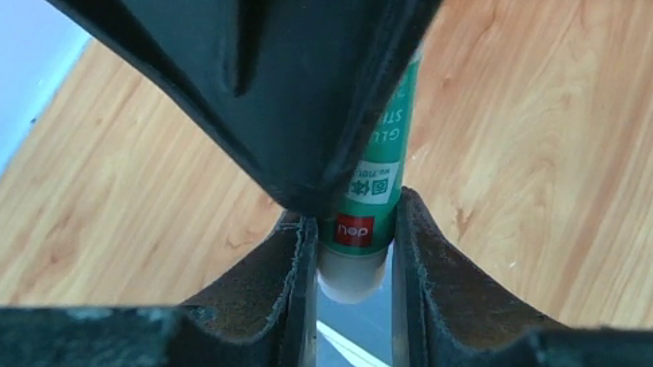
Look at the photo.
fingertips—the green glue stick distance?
0.025 m

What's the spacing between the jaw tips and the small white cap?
0.024 m

